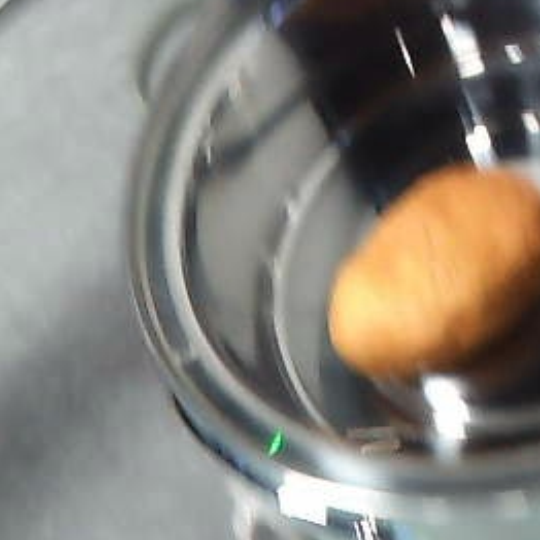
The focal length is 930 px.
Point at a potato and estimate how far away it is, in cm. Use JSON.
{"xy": [460, 258], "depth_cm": 31.5}
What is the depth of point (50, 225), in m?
0.542
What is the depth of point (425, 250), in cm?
32.0
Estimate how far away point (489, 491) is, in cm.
25.0
